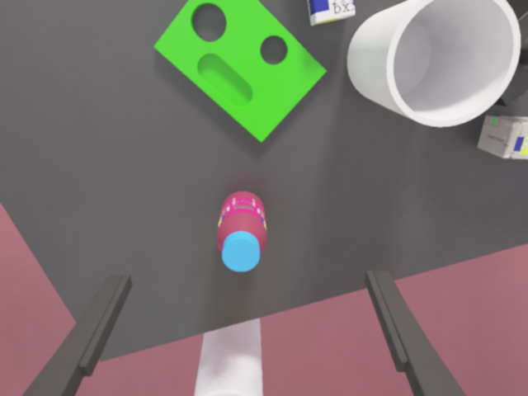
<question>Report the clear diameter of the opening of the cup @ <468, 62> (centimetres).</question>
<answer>About 7.4 cm.</answer>
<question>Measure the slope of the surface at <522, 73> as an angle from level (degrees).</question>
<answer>About 0°.</answer>
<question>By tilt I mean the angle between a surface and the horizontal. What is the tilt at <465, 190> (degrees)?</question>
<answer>About 0°.</answer>
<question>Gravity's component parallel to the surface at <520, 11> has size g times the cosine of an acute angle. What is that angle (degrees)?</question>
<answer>About 1°.</answer>
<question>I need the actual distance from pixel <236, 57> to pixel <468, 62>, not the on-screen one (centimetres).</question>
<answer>About 18.1 cm.</answer>
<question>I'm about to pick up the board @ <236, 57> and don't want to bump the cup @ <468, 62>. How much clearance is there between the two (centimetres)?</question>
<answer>About 2.0 cm.</answer>
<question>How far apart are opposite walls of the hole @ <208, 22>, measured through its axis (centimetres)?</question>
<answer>About 3.0 cm.</answer>
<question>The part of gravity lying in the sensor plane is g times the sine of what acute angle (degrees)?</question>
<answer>About 22°.</answer>
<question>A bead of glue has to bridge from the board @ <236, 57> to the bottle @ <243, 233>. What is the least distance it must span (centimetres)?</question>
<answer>About 5.4 cm.</answer>
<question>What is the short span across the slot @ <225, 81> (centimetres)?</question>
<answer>About 2.4 cm.</answer>
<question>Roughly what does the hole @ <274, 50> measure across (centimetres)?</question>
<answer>About 2.4 cm.</answer>
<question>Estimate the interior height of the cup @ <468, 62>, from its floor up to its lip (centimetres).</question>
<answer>About 10.6 cm.</answer>
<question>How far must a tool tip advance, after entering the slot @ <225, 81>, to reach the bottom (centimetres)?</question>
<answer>About 0.7 cm.</answer>
